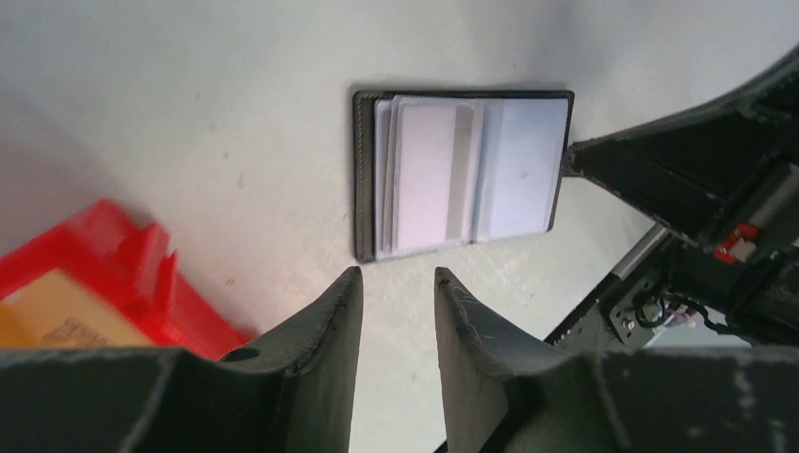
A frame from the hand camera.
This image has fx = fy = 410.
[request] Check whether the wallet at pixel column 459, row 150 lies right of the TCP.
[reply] Yes
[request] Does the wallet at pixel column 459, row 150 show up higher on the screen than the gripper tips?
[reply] Yes
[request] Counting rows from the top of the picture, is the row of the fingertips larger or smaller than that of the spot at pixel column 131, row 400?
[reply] Smaller
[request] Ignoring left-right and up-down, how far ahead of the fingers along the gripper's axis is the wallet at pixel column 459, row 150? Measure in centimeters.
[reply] 11
